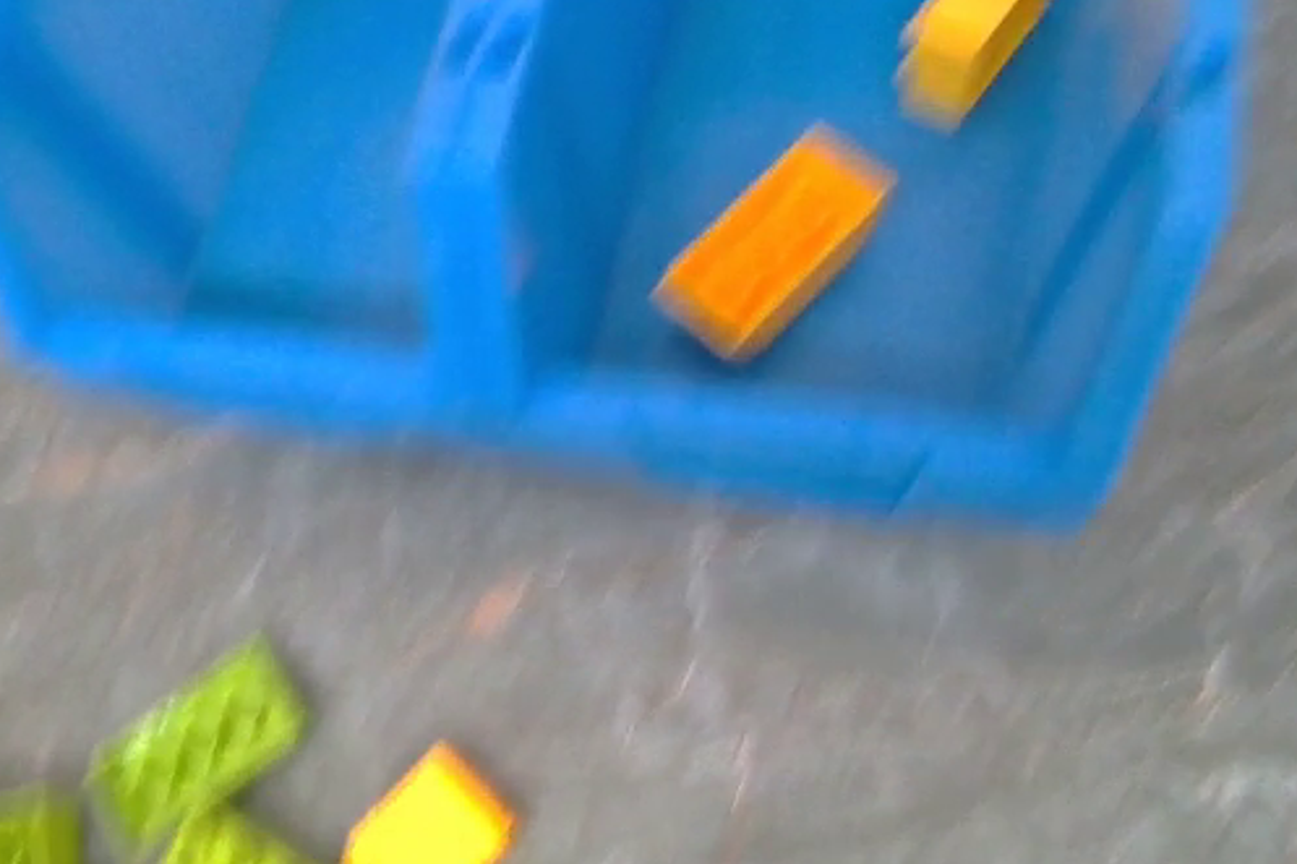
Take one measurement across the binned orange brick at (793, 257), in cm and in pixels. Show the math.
Real span ≈ 3.5 cm
Edge pixels: (738, 202), (823, 287)
Span in pixels = sqrt((823 - 738)^2 + (287 - 202)^2) = 120 px
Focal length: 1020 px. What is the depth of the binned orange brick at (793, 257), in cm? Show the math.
Distance = focal length * real span / span in pixels = 1020 * 3.5 / 120 = 29.8 cm
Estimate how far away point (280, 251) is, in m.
0.36
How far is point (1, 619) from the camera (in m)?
0.35
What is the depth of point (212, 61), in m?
0.36
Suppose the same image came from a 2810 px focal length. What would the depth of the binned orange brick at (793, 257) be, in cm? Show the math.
Distance = focal length * real span / span in pixels = 2810 * 3.5 / 120 = 82.0 cm
